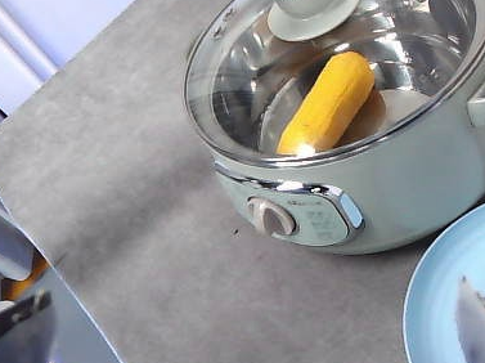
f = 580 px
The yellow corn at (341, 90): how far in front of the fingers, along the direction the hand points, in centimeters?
35.1 centimeters.

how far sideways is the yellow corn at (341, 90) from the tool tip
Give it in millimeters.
It's 66 millimeters right.

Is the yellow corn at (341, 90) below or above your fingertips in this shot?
In the shot, the yellow corn at (341, 90) is above the fingertips.

